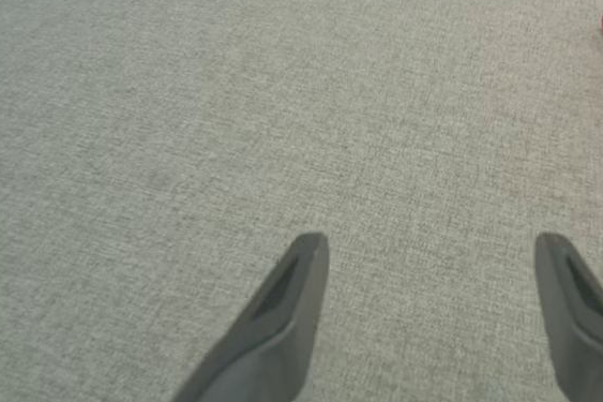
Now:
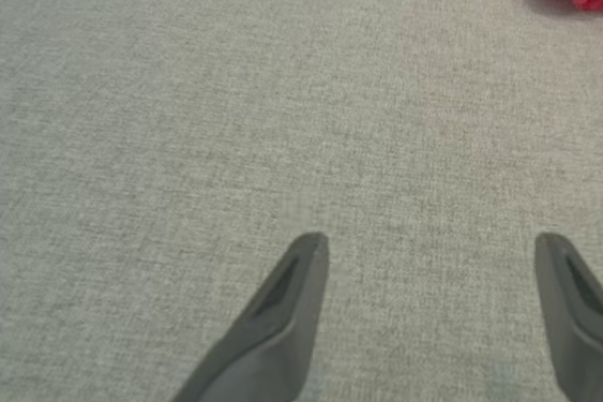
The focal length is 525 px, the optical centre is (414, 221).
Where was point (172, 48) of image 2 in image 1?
[363, 33]
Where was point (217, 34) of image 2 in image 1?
[399, 25]
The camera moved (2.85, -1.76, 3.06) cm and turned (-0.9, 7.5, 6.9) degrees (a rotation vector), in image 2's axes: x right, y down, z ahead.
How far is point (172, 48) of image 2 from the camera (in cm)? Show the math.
Same point in image 1: (363, 33)
Lens distortion: small
Corrected for the turn = (363, 33) rotated by (0.9, -7.5, -6.9) degrees = (268, 31)
Shift in x = 268 - 172 = 96 px
Pixels from centre = 268 - 414 = -146 px
Depth = (focal length · move right - pixels from centre · move ahead) / shift = (525 · 2.85 - (-146) · 3.06) / 96 = (1496.25 - (-446.76)) / 96 = 1943.01 / 96 = 20.2 cm
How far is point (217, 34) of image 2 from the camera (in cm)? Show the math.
Same point in image 1: (399, 25)
Lens distortion: small
Corrected for the turn = (399, 25) rotated by (0.9, -7.5, -6.9) degrees = (305, 20)
Shift in x = 305 - 217 = 88 px
Pixels from centre = 305 - 414 = -109 px
Depth = (focal length · move right - pixels from centre · move ahead) / shift = (525 · 2.85 - (-109) · 3.06) / 88 = (1496.25 - (-333.54)) / 88 = 1829.79 / 88 = 20.8 cm
